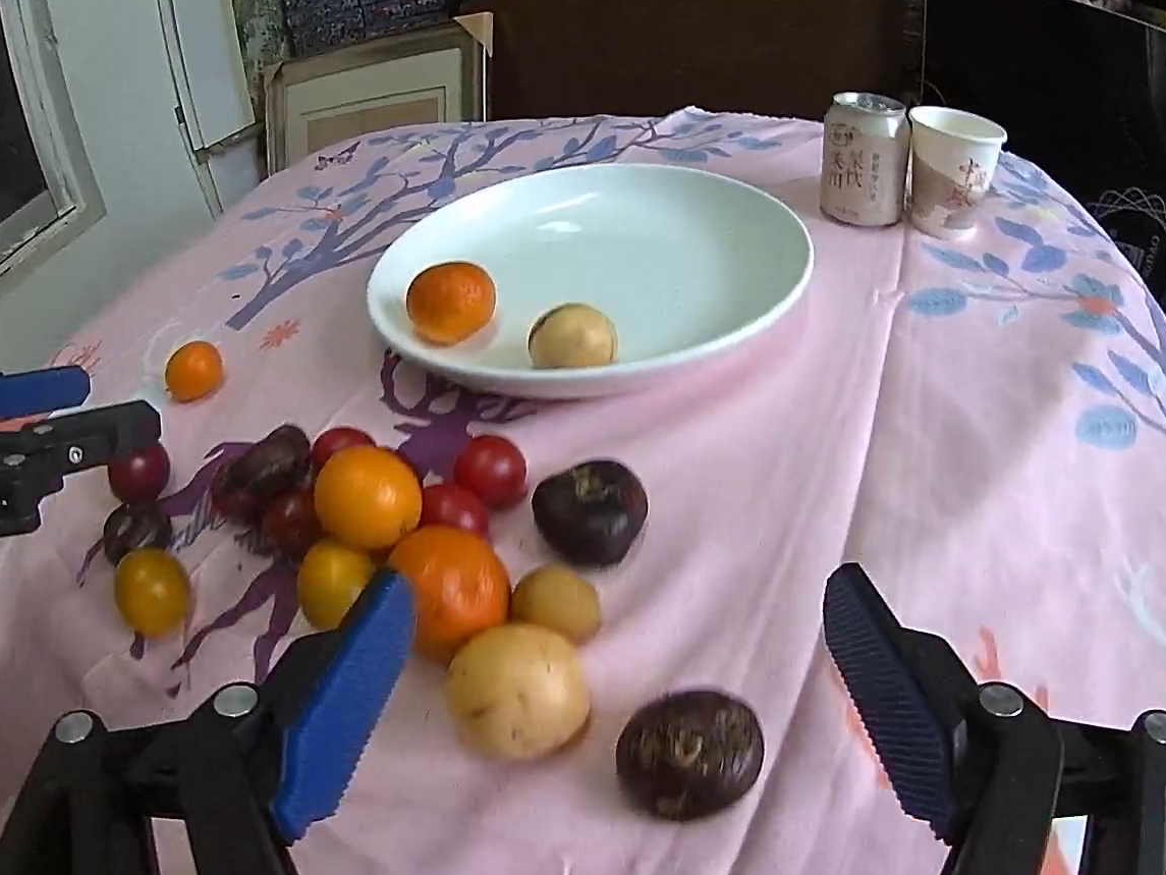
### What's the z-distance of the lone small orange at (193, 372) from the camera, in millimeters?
about 321mm

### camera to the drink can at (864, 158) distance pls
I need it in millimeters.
about 388mm

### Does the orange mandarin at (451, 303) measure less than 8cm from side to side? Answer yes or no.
yes

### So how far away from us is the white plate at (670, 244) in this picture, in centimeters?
about 40.3cm

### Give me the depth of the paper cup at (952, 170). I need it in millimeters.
about 363mm

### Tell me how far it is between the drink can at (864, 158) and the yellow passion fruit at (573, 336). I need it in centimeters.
about 26.0cm

